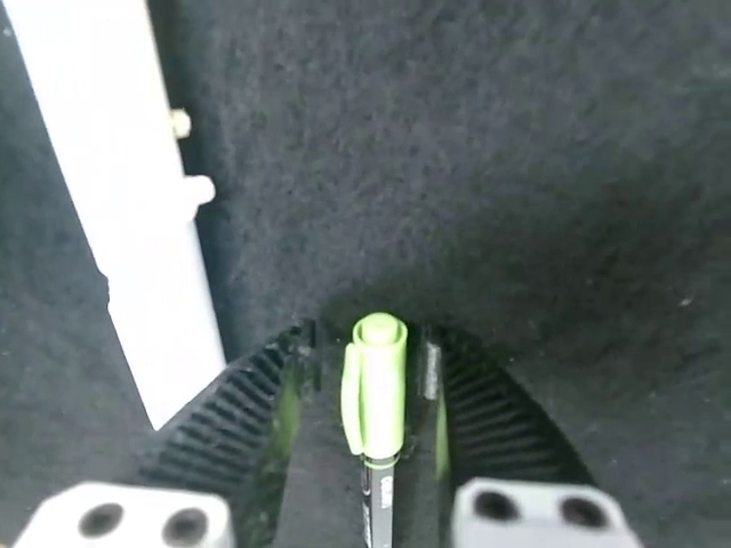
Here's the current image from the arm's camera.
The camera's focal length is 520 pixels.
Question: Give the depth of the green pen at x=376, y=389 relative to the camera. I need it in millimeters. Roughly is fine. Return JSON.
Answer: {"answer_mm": 120}

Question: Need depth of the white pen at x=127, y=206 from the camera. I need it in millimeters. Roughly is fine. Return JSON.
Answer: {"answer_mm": 102}

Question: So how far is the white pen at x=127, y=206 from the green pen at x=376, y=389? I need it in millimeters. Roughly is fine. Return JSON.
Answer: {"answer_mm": 66}

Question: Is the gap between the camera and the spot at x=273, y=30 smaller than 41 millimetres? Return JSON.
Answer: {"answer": false}

